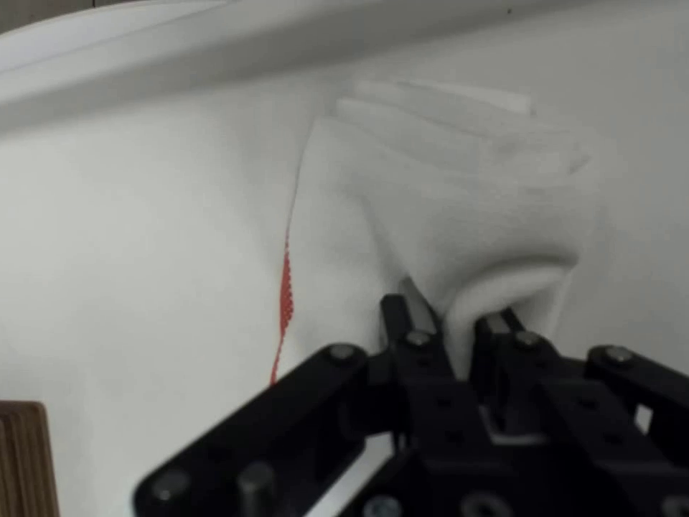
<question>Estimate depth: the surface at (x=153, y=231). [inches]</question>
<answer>8.9</answer>
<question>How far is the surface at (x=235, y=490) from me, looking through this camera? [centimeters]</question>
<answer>8.3</answer>
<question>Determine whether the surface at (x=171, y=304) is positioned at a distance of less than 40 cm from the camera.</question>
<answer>Yes</answer>
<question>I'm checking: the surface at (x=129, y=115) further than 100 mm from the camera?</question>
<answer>Yes</answer>
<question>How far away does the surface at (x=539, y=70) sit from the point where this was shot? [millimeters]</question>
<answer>173</answer>
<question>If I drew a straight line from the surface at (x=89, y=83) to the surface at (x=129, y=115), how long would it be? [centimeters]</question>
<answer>2.4</answer>
